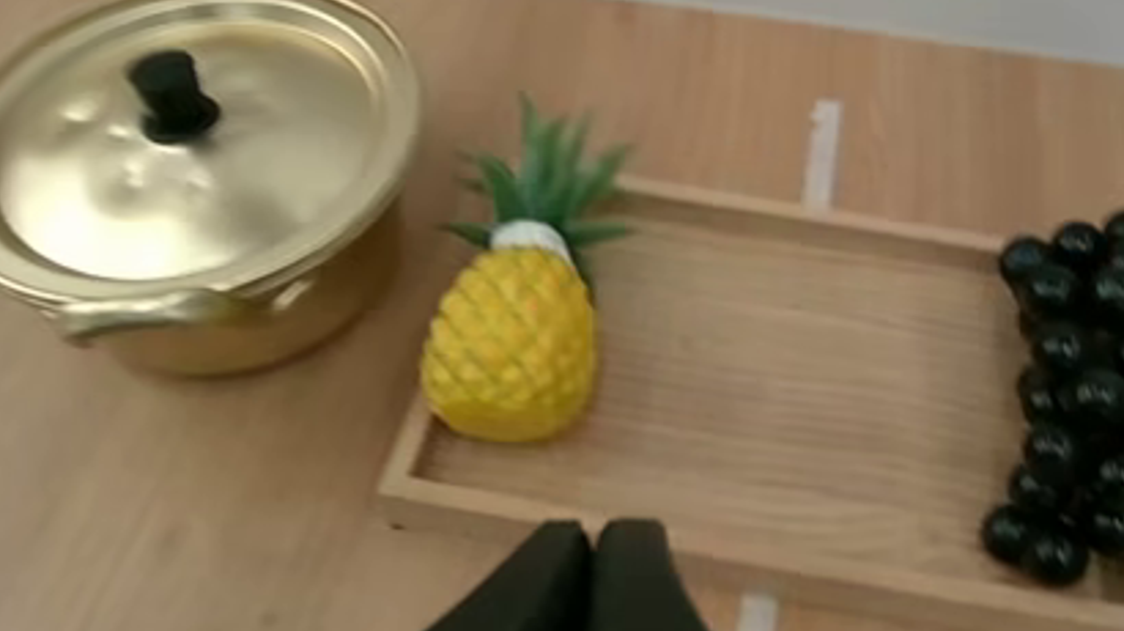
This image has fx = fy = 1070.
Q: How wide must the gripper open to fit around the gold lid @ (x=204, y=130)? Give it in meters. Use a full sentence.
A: The gold lid @ (x=204, y=130) measures 0.163 meters across.
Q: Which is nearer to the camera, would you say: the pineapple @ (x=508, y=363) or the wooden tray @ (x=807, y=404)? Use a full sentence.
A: Of the pineapple @ (x=508, y=363) and the wooden tray @ (x=807, y=404), the one in front from the camera's view is the pineapple.
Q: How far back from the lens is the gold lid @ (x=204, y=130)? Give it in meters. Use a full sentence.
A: The gold lid @ (x=204, y=130) is at a depth of 0.389 meters.
